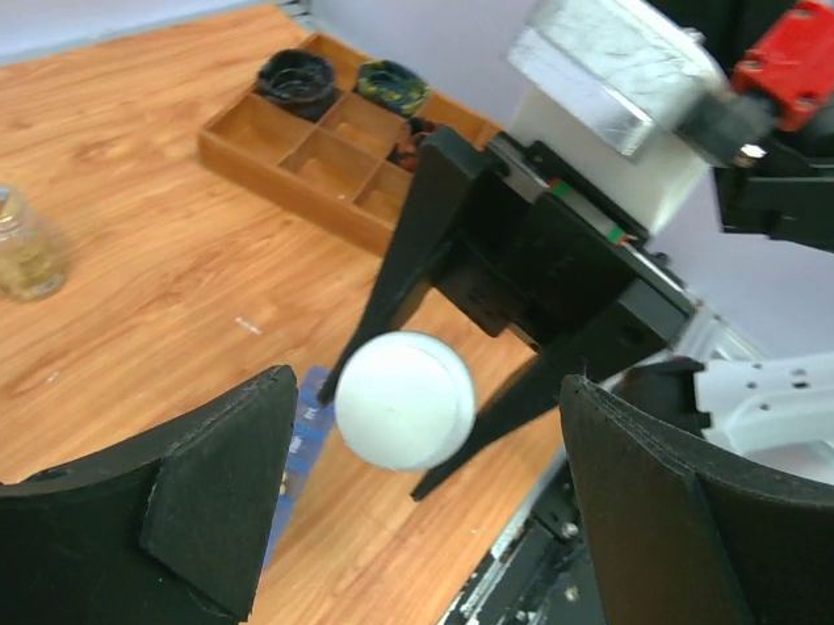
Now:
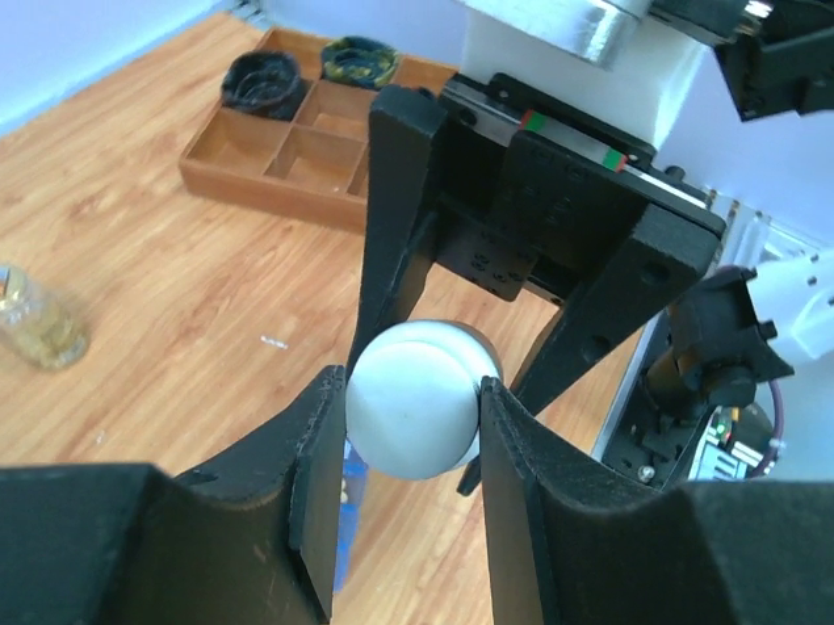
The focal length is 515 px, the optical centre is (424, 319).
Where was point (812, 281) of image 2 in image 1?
[751, 385]
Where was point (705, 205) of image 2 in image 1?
[682, 290]
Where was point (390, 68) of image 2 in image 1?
[419, 100]
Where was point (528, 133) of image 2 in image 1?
[552, 196]
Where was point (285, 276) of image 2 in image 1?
[274, 265]
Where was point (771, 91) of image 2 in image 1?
[750, 213]
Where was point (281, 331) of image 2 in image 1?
[258, 317]
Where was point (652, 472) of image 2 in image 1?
[575, 529]
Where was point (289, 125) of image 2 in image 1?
[313, 126]
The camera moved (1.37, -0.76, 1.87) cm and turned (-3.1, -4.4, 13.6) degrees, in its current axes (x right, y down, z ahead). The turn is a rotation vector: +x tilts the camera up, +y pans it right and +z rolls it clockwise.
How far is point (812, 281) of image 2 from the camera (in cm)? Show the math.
Match in image 1: (751, 385)
Lens distortion: small
Corrected for the turn = (751, 385) rotated by (3.1, 4.4, -13.6) degrees = (812, 272)
Shift in y = 272 − 281 = -9 px, too small to triangulate
Depth ≈ 33.6 cm
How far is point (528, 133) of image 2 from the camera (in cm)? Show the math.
Match in image 1: (552, 196)
Lens distortion: small
Corrected for the turn = (552, 196) rotated by (3.1, 4.4, -13.6) degrees = (560, 131)
Shift in x = 560 − 528 = 32 px
Pixels from centre = 560 − 424 = 136 px
Depth = (focal length × move right − pixels from centre × move ahead) ÷ shift = (515 × 1.37 − 136 × 1.87) ÷ 32 = (705.55 − 254.32) ÷ 32 = 451.23 ÷ 32 = 14.1 cm
